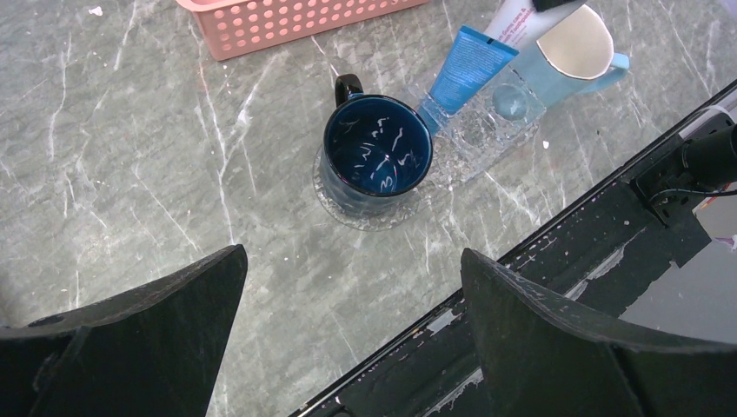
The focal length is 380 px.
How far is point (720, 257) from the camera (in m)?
0.445
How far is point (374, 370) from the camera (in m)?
0.341
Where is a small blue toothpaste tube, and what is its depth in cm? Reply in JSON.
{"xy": [480, 56], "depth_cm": 27.8}
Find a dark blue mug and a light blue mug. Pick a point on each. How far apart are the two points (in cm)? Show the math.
Dark blue mug: at (377, 142), depth ≈ 36.9 cm
Light blue mug: at (576, 60), depth ≈ 36.9 cm
Offset across the image ≈ 21.4 cm
Depth offset = 36.9 − 36.9 = 0.0 cm
Straight-line distance = √(offset across the image² + depth offset²) = √(21.4² + 0.0²) = 21.4 cm
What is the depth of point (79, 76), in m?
0.356
